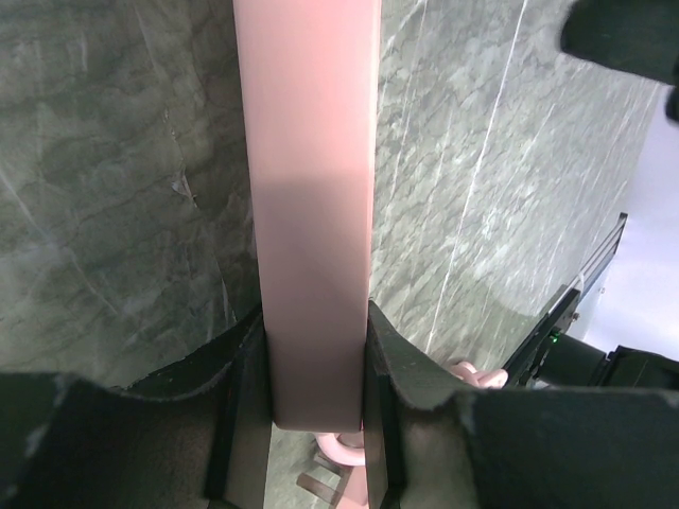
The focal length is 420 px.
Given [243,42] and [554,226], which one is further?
[554,226]

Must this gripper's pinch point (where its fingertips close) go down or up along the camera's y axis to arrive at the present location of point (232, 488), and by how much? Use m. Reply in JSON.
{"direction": "down", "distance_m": 0.025}

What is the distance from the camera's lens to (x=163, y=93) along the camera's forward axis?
10.0cm

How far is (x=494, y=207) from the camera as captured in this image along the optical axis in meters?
0.265

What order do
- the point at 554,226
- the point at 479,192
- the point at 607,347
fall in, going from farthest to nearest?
the point at 607,347 → the point at 554,226 → the point at 479,192

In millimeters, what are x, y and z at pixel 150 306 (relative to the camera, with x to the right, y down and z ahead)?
(-54, 14, 118)

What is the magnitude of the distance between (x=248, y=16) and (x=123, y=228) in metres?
0.061

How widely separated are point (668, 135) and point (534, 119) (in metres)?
0.410

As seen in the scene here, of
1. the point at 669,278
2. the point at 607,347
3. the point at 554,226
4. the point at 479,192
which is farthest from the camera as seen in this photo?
the point at 607,347

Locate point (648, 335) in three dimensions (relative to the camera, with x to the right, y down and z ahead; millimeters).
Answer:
(518, 131, 685)

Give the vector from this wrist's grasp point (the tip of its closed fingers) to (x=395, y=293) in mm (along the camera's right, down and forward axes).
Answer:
(35, 1, 65)

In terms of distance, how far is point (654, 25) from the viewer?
0.126 m

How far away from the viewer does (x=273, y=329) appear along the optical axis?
0.107m

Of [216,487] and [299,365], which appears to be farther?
[299,365]

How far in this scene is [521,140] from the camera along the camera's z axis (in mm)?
257

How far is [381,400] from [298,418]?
58mm

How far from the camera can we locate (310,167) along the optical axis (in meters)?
0.086

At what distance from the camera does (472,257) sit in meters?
0.268

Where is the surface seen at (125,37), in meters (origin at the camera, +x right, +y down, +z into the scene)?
(-0.047, -0.048, 0.090)

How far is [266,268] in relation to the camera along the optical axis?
0.098 m

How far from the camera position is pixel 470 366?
0.317 metres

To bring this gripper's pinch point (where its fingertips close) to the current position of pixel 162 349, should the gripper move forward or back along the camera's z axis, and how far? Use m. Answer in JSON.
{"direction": "back", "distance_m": 0.023}

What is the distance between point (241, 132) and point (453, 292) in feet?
0.619

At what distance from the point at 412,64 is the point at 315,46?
98 mm

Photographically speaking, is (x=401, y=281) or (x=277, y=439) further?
(x=401, y=281)

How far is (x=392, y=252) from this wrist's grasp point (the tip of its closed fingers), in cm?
6.1

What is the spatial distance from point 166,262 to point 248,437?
0.180ft
